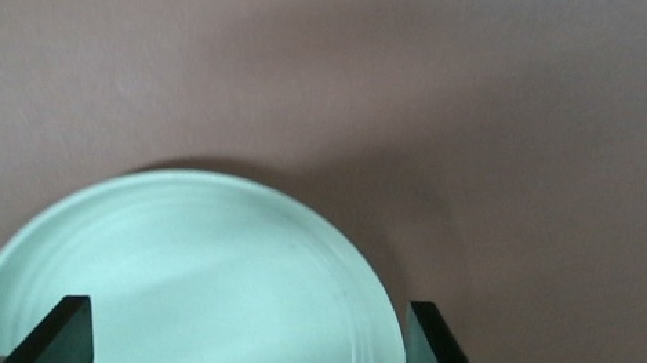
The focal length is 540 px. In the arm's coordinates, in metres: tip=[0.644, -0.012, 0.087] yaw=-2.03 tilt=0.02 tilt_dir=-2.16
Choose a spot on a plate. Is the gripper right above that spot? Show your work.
Plate: pixel (197, 275)
Going straight down, the gripper lands at: (257, 247)
Gap right in the picture: about -0.028 m
Gap up in the picture: about -0.014 m
Picture right, in the arm's axes = (cos(yaw), sin(yaw)) = (cos(-2.03), sin(-2.03)) = (-0.443, -0.896)
Picture up, in the arm's axes = (-sin(yaw), cos(yaw)) = (0.896, -0.443)
Move = gap right * picture right + gap up * picture up = -0.028 * (-0.443, -0.896) + (-0.014) * (0.896, -0.443) = (0.000, 0.031) m
New position = tip + move = (0.644, -0.012) + (0.000, 0.031) = (0.644, 0.019) m
Length of the move = sqrt(0.000^2 + 0.031^2) = 0.031 m
Lined up (within 0.02 m)? 0.031 >= 0.02, so no
